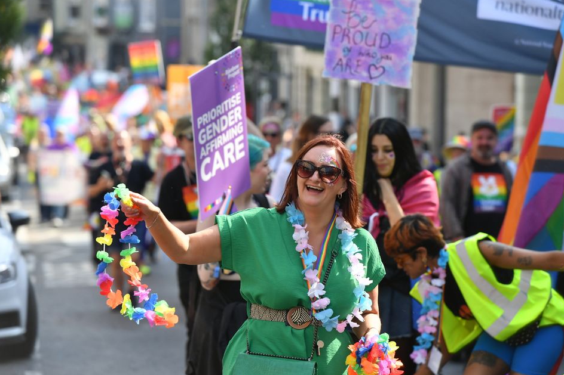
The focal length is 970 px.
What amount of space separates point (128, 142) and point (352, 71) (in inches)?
193

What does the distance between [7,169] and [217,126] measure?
1673cm

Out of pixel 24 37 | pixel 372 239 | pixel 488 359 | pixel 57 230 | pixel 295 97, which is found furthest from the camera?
pixel 24 37

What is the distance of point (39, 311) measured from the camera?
1011 centimetres

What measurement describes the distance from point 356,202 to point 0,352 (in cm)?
518

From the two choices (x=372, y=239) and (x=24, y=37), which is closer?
(x=372, y=239)

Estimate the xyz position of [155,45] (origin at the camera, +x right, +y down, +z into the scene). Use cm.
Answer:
(-250, -281, 1927)

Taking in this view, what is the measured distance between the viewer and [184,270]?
6.76m

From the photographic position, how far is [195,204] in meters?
6.57

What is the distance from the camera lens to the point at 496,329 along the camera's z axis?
188 inches

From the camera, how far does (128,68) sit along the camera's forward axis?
76701 millimetres

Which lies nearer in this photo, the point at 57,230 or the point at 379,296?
the point at 379,296

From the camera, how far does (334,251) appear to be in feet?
12.4

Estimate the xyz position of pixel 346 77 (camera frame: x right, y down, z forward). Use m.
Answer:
(0.38, -0.64, 5.68)

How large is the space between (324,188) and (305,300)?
0.45 m

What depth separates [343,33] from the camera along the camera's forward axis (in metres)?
5.68

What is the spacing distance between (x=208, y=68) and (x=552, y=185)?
207 centimetres

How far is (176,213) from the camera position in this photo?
21.6ft

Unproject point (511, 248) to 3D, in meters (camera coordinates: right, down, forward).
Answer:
(1.11, 0.30, 4.71)

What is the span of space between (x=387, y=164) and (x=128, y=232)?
2.58 metres

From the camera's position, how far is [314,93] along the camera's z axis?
3878 centimetres

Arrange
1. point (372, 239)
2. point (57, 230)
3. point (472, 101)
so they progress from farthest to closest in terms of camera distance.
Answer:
point (472, 101) → point (57, 230) → point (372, 239)

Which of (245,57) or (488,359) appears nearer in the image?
(488,359)
